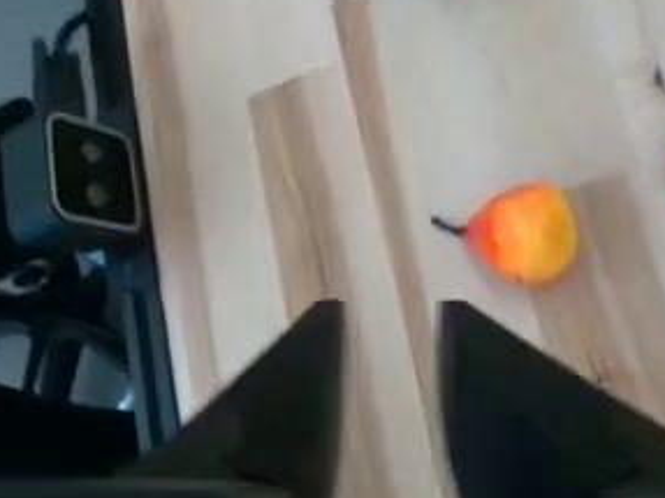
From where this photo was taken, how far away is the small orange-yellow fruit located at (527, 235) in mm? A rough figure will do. 220
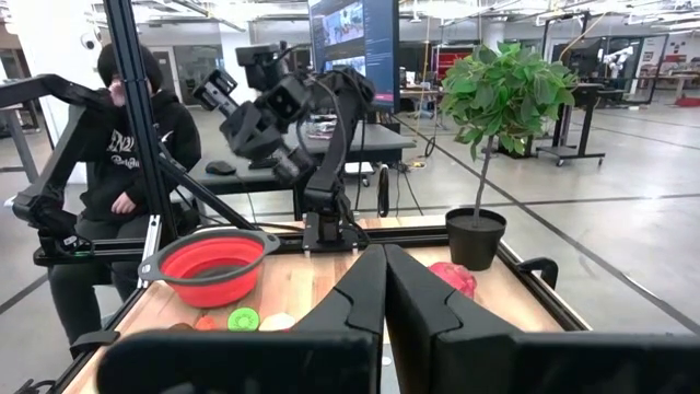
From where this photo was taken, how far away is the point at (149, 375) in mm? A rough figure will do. 35
